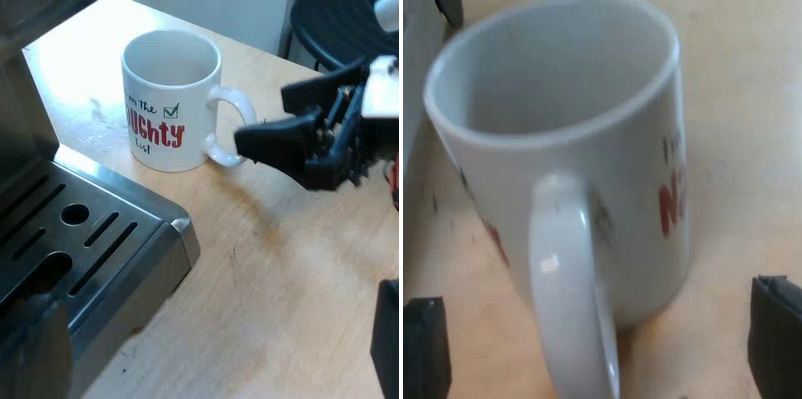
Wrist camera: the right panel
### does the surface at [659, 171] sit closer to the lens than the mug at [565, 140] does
no

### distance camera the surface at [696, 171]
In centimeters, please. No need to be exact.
~26 centimeters

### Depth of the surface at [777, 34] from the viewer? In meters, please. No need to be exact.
~0.33 meters

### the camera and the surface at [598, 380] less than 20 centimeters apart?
yes

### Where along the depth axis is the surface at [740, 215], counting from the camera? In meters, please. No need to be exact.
~0.23 meters

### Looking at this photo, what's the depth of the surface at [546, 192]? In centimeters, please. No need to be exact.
~14 centimeters

